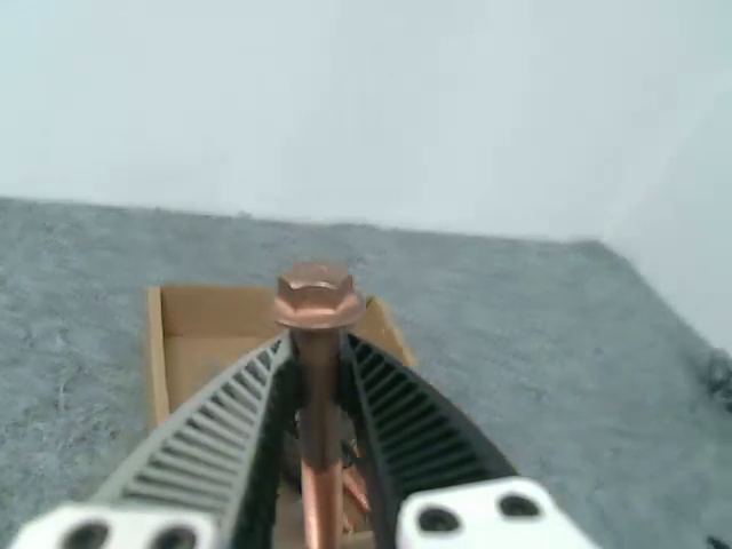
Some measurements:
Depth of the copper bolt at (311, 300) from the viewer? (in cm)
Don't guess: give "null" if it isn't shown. 9.9 cm.
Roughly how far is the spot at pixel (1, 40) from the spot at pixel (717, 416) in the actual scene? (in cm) 61.3 cm.
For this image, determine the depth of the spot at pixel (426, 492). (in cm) 7.4 cm.
